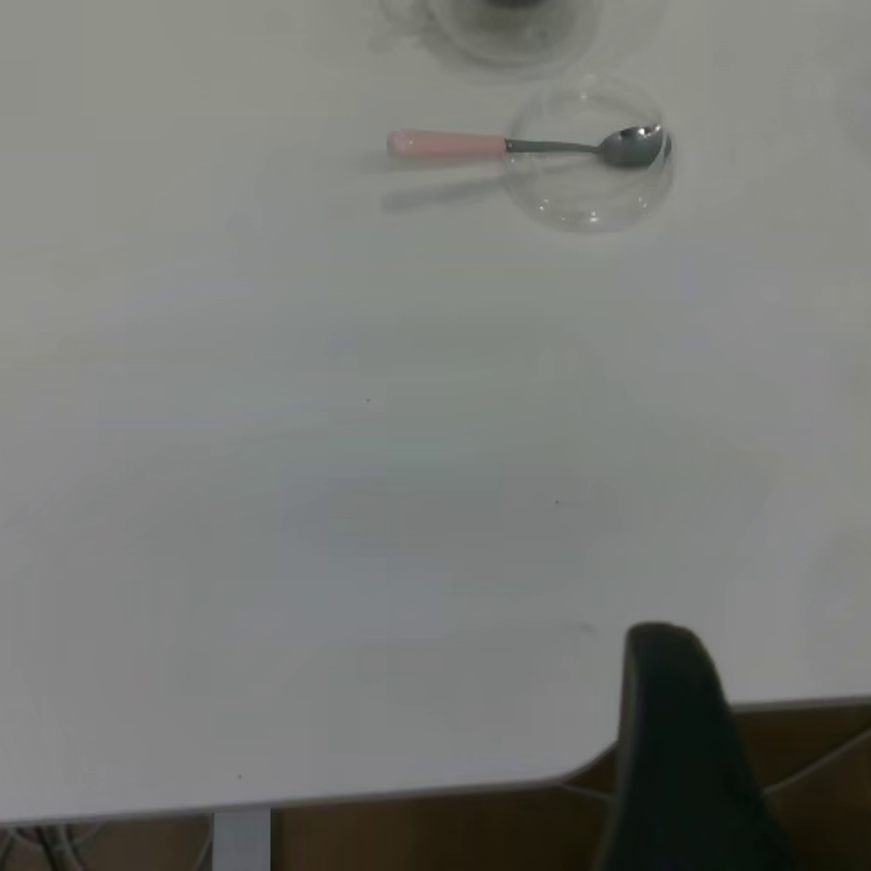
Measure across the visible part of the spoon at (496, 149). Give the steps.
Physical span: about 14.0 cm
Edges: (389, 152), (663, 146)
Span in the image = sqrt((663 - 389)^2 + (152 - 146)^2) = 274 px
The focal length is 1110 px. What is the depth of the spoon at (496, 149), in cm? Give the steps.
Distance = focal length * physical span / span in the image = 1110 * 14.0 / 274 = 56.7 cm
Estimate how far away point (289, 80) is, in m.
0.598
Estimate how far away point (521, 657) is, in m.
0.467
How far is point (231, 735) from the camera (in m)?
0.456
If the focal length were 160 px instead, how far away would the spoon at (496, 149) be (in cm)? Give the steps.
Distance = focal length * physical span / span in the image = 160 * 14.0 / 274 = 8.2 cm
